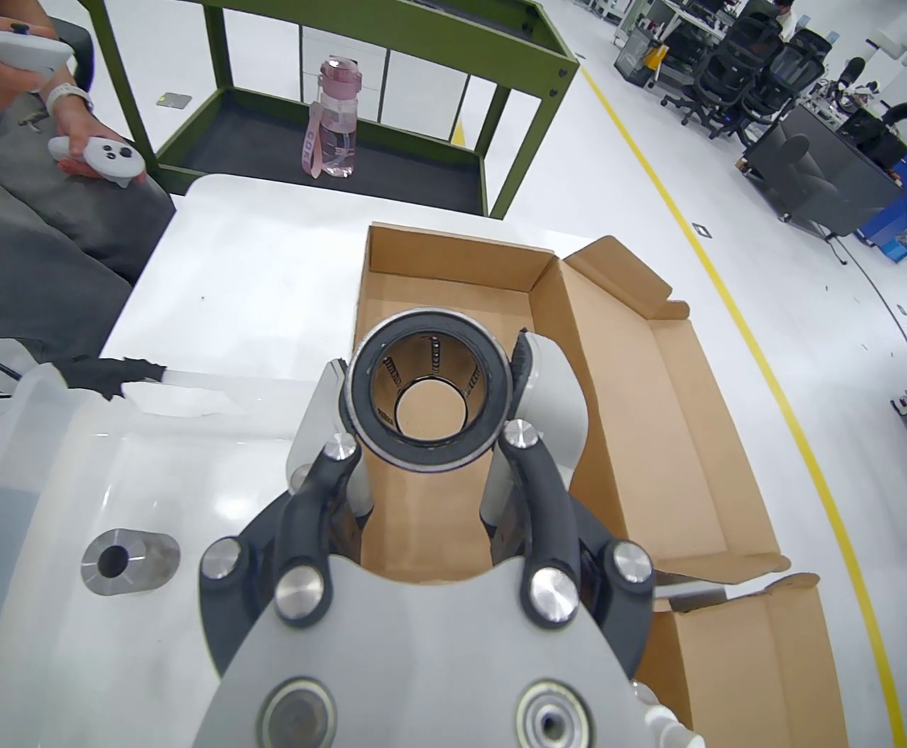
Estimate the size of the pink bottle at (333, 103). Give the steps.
Actual size ≈ 21.8 cm
Endpoints: (326, 172), (338, 57)
Apparent size = √((338 − 326)² + (172 − 57)²) = 116 px
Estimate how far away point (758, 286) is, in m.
1.767
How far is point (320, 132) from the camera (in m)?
0.689
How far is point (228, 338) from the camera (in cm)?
32.6
